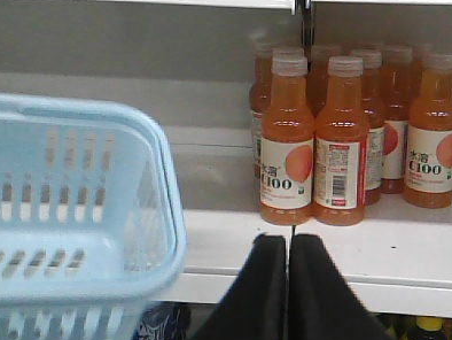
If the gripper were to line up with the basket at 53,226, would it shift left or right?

Left, judging by the image.

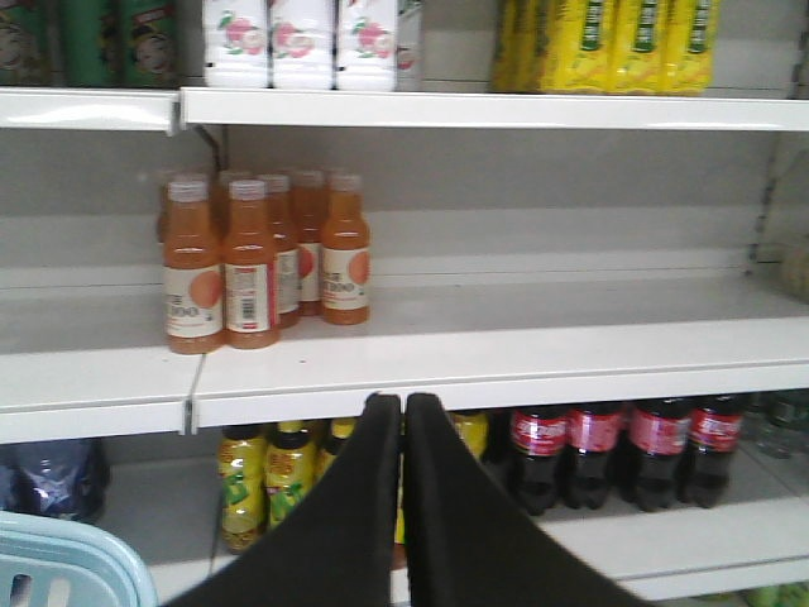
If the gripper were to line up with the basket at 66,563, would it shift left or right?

Left, judging by the image.

